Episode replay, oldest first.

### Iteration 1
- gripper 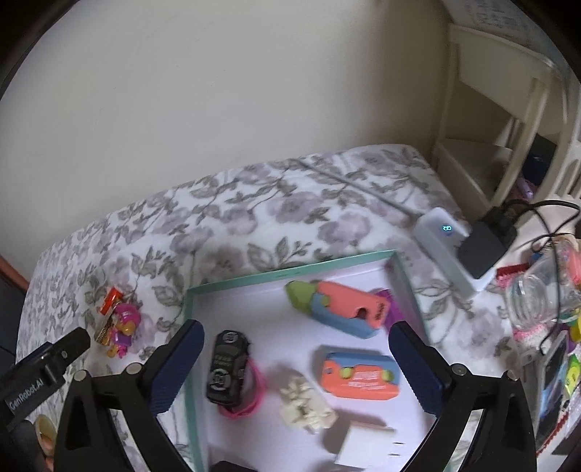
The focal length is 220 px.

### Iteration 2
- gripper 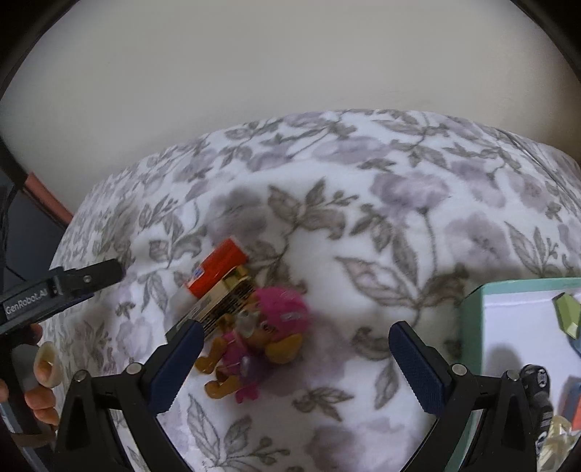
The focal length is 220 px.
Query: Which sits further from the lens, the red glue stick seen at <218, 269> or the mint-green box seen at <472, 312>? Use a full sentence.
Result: Checking the mint-green box seen at <472, 312> against the red glue stick seen at <218, 269>, the farther from the camera turns out to be the red glue stick.
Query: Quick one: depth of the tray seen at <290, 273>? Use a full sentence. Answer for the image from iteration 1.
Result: Relative to the camera, the tray seen at <290, 273> sits at a depth of 226 millimeters.
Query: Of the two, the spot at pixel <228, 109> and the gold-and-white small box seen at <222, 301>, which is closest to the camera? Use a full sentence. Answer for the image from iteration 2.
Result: In the comparison between the spot at pixel <228, 109> and the gold-and-white small box seen at <222, 301>, the closer to the camera is the gold-and-white small box seen at <222, 301>.
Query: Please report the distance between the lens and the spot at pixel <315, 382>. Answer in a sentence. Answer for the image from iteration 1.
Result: The distance between the camera and the spot at pixel <315, 382> comes out to 183 millimeters.
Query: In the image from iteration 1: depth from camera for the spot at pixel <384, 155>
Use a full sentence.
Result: The camera is separated from the spot at pixel <384, 155> by 346 millimeters.
